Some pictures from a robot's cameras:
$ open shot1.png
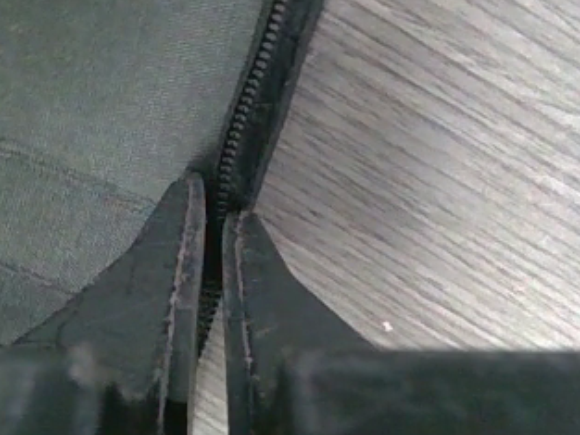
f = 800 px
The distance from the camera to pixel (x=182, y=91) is 143 mm.
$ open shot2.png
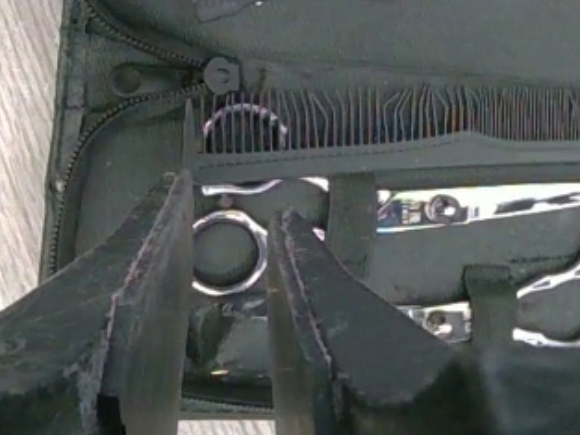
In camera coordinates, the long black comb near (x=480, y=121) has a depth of 257 mm.
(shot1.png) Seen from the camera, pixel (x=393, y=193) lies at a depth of 150 mm.
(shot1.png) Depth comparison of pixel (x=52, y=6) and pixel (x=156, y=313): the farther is pixel (x=52, y=6).
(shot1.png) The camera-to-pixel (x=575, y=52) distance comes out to 139 mm.
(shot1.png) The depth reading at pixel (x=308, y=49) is 143 mm.
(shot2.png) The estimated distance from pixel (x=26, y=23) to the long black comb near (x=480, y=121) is 142 mm.
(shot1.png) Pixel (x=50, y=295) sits 157 mm from the camera.
